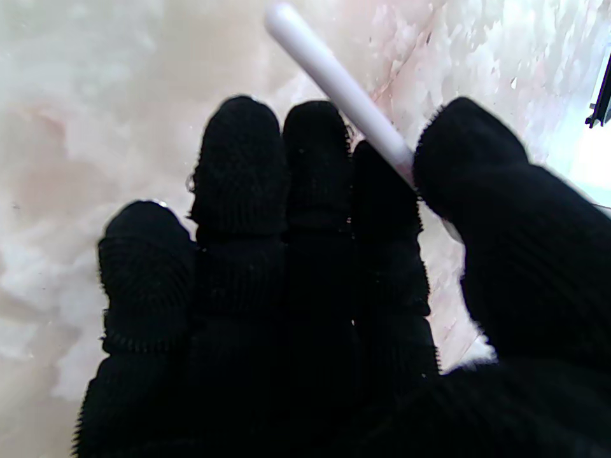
(1) What margin of depth does the spot at (27, 191) have over the spot at (335, 142)?
Solution: 2.2 centimeters
(2) Along the viewing direction, how far away is the spot at (210, 58)?
Solution: 14.1 centimeters
(3) depth of the spot at (69, 129)
Solution: 11.9 centimeters
(4) What depth does the camera see the spot at (429, 149) at?
Solution: 7.6 centimeters
